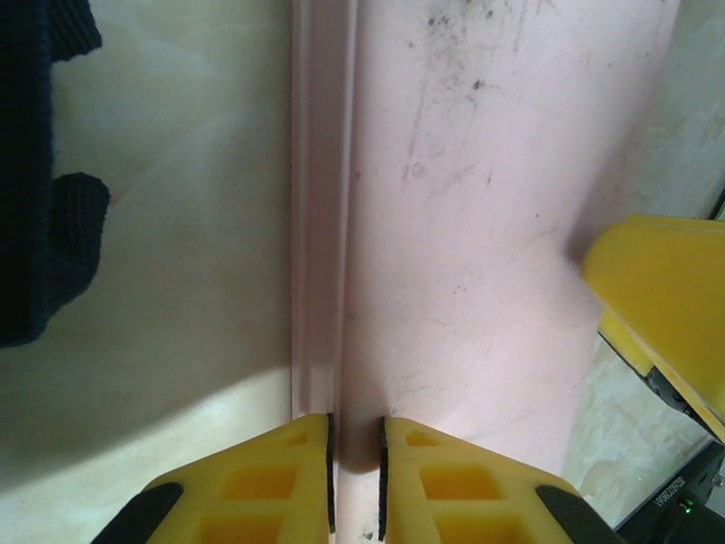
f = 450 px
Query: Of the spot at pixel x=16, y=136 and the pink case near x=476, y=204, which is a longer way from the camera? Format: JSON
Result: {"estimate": "pink case near x=476, y=204"}
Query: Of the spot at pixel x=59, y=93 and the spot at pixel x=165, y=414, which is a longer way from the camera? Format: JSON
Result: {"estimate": "spot at pixel x=165, y=414"}
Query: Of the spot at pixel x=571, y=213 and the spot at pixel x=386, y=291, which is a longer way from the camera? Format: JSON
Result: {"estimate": "spot at pixel x=571, y=213"}
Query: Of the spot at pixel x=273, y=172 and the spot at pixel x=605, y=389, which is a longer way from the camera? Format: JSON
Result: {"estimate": "spot at pixel x=605, y=389"}
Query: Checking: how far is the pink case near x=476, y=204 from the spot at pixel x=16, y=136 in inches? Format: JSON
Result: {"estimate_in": 3.1}
